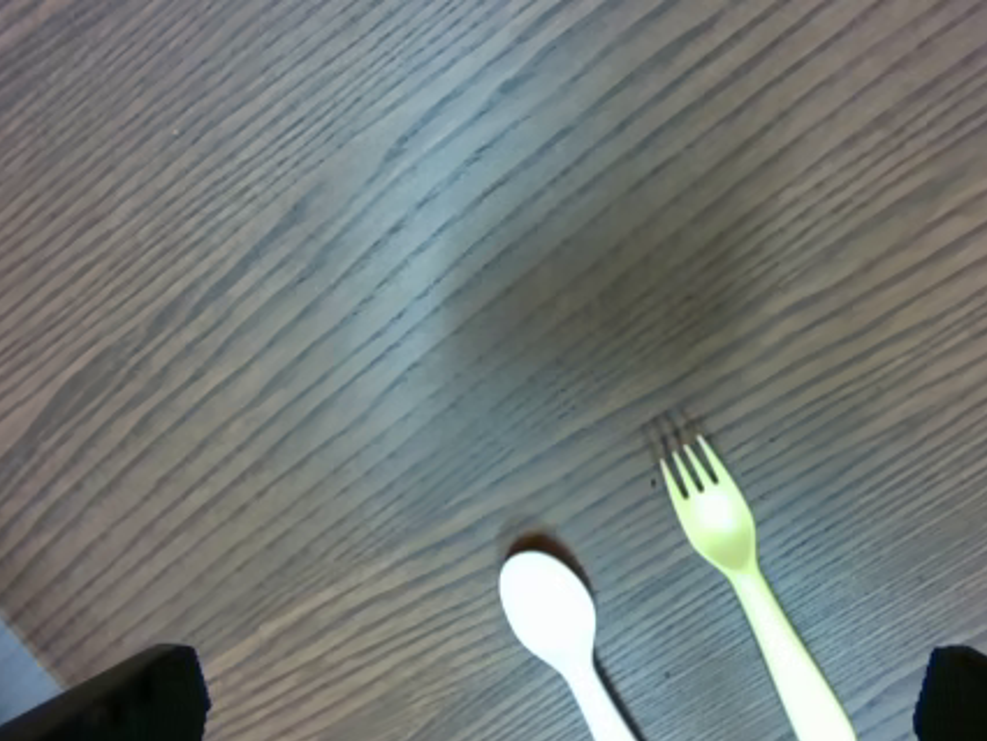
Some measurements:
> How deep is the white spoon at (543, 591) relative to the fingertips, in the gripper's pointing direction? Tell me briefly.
About 16.4 cm.
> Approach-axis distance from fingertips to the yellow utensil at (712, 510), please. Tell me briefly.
The yellow utensil at (712, 510): 17.0 cm.
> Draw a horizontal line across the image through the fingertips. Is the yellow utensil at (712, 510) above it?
Yes.
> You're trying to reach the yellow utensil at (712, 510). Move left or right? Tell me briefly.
Right.
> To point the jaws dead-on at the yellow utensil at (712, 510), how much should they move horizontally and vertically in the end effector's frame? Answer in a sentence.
To line the gripper up with the yellow utensil at (712, 510) in its own frame, it should move 6.0 cm right and 7.9 cm down.
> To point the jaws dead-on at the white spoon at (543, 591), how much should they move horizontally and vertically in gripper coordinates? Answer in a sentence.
To center the white spoon at (543, 591) on the tool axis, the gripper moves 0.4 cm left and 11.2 cm down.
